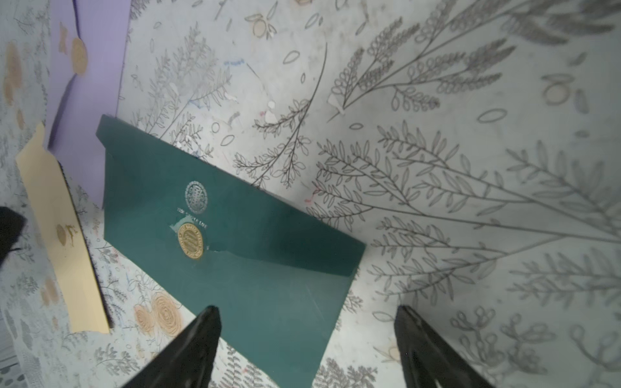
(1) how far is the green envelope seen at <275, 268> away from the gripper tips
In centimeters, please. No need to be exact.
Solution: 4cm
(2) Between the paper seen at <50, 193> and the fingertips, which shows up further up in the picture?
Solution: the paper seen at <50, 193>
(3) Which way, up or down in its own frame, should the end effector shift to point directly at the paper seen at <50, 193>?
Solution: down
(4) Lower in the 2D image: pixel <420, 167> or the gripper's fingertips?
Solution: the gripper's fingertips
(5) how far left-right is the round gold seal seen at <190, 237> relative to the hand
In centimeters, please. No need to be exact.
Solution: 8cm to the left
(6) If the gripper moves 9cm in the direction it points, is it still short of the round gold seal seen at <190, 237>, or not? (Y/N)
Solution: N
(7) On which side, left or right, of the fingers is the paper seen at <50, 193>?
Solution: left
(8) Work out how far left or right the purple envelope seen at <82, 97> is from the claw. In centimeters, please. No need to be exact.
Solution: 20cm to the left
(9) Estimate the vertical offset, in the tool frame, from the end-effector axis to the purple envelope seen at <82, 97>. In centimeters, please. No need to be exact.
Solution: 7cm up
